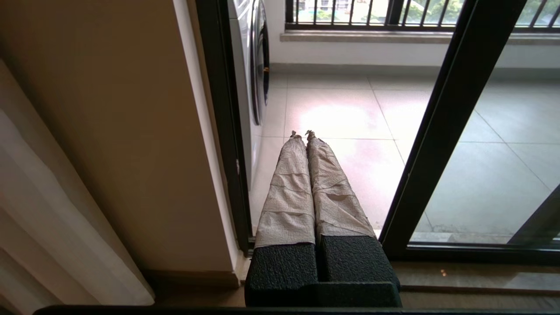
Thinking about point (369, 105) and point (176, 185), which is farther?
point (369, 105)

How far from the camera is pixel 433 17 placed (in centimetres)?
197.6

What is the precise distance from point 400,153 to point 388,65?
917mm

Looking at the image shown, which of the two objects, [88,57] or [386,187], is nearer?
[88,57]

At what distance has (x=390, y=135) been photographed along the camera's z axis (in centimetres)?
150.1

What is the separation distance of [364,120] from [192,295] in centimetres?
121.3

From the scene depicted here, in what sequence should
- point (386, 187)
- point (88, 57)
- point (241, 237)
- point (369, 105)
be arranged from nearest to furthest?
point (88, 57)
point (241, 237)
point (386, 187)
point (369, 105)

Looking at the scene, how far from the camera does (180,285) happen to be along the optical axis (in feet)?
2.803

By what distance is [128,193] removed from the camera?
54.1cm

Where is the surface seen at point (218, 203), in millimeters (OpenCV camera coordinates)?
(-133, 91, 601)

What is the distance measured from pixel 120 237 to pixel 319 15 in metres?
1.836

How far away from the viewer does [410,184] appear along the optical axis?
72.5cm

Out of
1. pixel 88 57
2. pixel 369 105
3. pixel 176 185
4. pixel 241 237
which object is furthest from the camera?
pixel 369 105

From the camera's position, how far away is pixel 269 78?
6.320 feet

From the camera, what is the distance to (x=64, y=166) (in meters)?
0.411

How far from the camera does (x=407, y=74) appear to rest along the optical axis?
196.7 centimetres

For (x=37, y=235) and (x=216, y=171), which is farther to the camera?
(x=216, y=171)

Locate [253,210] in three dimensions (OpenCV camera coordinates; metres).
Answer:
(-0.113, 0.196, 1.127)

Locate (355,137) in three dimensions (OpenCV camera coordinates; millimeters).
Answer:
(382, -122, 1491)

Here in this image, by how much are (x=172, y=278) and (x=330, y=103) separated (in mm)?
1281

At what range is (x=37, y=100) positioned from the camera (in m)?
0.398

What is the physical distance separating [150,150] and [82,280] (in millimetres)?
252

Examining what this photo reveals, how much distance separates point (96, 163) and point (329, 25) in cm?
184.9
